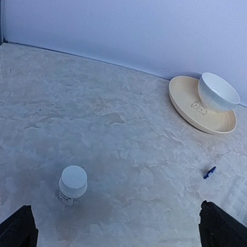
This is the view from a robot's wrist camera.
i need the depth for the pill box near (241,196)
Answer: 32.2 centimeters
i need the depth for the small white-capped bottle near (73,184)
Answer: 19.6 centimeters
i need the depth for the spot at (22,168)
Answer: 24.5 centimeters
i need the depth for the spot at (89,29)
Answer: 45.9 centimeters
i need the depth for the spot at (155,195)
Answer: 28.1 centimeters
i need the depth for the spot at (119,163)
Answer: 30.2 centimeters
